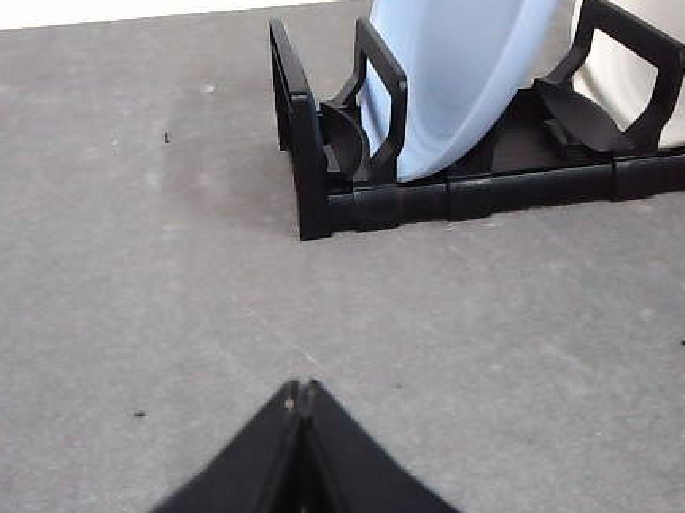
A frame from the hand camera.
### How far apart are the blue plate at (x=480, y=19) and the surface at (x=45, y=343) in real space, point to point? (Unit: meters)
0.265 m

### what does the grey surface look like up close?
mottled, with small dark specks

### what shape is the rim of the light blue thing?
round and curved

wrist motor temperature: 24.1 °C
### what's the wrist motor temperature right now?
24.1 °C

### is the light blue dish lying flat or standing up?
standing up, leaning a bit

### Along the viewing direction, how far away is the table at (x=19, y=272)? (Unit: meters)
0.357 m

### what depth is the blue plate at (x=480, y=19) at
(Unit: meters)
0.376 m

